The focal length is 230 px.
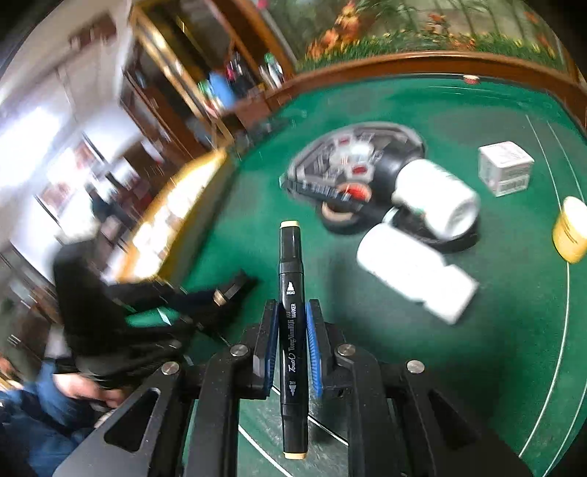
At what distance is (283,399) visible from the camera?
91 millimetres

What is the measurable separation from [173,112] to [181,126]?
291mm

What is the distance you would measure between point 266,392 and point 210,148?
3946mm

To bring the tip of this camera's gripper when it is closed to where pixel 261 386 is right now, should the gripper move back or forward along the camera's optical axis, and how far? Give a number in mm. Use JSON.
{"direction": "back", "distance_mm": 63}

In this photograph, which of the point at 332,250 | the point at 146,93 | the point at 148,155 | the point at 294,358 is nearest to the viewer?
the point at 294,358

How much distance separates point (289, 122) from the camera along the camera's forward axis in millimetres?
482

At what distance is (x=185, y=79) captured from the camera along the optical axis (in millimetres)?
1576

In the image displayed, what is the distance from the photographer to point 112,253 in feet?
10.703

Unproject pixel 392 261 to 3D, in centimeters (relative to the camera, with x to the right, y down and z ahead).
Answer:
(6.1, 0.9, 12.8)

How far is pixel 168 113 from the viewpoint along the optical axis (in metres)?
2.804

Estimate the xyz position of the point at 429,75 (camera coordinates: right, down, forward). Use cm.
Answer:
(33.9, -42.4, 35.7)

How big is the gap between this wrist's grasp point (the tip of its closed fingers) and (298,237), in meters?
0.046

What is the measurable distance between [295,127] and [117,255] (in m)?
4.304

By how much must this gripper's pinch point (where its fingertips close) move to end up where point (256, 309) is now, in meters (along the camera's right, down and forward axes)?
(-0.033, 0.018, 0.063)

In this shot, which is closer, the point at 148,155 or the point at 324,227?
the point at 324,227

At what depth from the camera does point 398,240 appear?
5.12 inches

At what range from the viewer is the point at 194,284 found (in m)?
0.257

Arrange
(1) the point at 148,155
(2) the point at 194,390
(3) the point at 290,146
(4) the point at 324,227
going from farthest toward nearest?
(1) the point at 148,155, (3) the point at 290,146, (4) the point at 324,227, (2) the point at 194,390

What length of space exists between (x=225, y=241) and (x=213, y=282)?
0.202 feet

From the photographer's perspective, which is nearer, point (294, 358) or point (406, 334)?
point (294, 358)

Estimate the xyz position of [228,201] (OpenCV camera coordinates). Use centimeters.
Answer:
(-10.4, -7.3, 35.1)

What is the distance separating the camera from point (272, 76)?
128.6 centimetres

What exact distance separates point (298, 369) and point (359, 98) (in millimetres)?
526

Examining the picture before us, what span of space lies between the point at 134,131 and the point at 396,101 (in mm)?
5134

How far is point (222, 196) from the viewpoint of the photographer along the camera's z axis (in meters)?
0.376

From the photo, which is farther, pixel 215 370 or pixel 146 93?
pixel 146 93

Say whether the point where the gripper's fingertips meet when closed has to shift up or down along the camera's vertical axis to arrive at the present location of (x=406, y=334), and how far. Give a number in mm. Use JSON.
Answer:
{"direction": "down", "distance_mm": 19}
